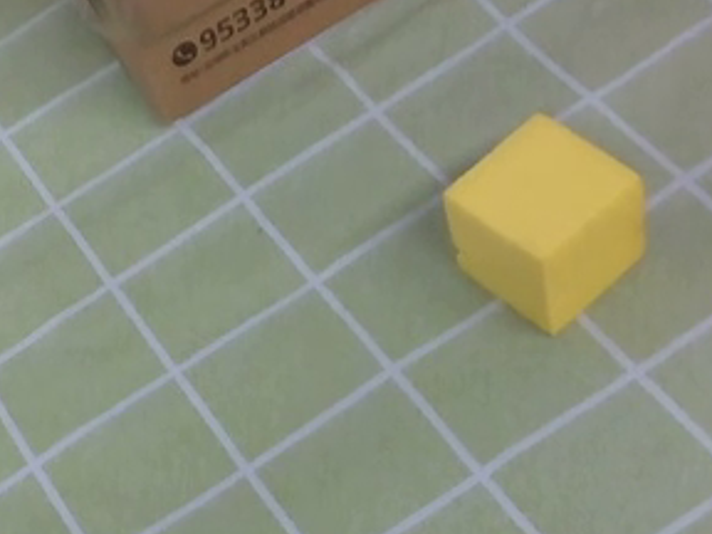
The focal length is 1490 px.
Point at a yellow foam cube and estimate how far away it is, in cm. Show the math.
Location: (545, 216)
Endpoints: (481, 285), (611, 156)
Span in the image = sqrt((611 - 481)^2 + (285 - 156)^2) = 183 px
True span ≈ 4.8 cm
Distance = focal length * true span / span in the image = 1490 * 4.8 / 183 = 39.1 cm
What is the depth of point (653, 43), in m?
0.447
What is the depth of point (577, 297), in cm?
39.8
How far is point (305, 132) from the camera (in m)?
0.465
